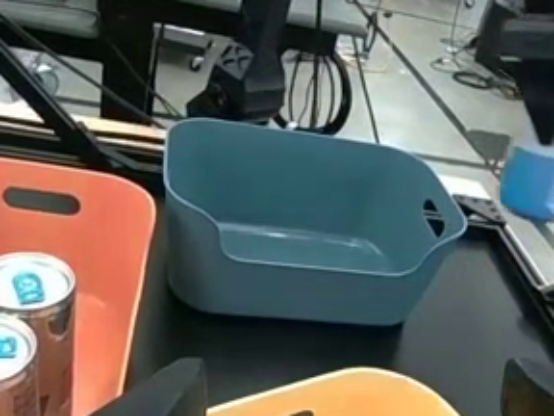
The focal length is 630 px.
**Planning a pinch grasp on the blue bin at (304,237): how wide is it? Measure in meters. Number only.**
0.275

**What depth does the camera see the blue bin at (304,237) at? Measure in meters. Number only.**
0.721

